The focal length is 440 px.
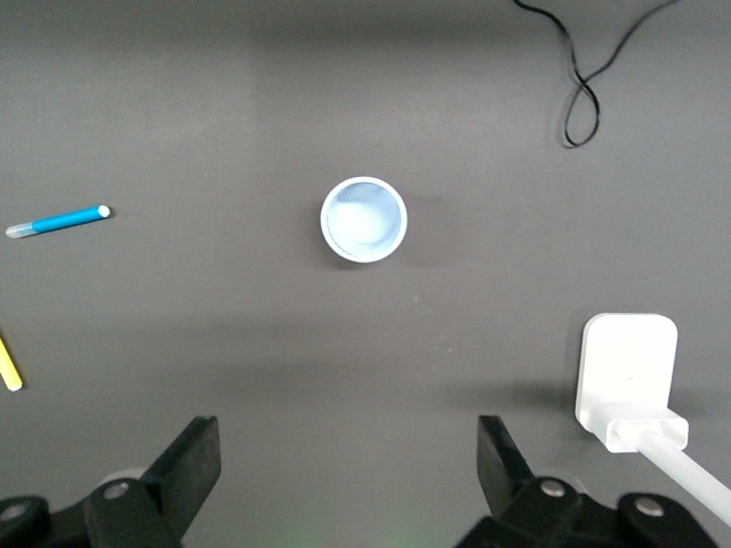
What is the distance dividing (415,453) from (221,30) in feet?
2.00

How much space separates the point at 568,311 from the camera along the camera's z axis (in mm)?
588

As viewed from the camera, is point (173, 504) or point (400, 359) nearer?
point (173, 504)

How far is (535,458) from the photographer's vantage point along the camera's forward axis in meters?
0.63

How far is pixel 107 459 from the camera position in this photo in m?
0.64

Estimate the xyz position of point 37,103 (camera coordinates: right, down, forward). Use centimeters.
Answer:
(-40.8, -21.2, 53.8)

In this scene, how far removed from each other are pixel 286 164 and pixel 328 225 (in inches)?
4.96

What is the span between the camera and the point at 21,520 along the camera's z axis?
0.09 m

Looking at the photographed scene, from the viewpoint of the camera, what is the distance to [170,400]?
2.024 ft

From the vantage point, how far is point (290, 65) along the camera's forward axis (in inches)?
20.80

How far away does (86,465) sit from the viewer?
25.14 inches

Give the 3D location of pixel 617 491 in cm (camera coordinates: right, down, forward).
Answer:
(36.4, 31.6, 64.1)

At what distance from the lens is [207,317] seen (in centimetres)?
59.2

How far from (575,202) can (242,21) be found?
0.46 metres

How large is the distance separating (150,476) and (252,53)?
1.725ft

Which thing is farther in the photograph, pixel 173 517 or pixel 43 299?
pixel 43 299

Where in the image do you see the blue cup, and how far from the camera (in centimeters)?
[363,219], 55.9 centimeters

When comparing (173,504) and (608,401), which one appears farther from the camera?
(608,401)
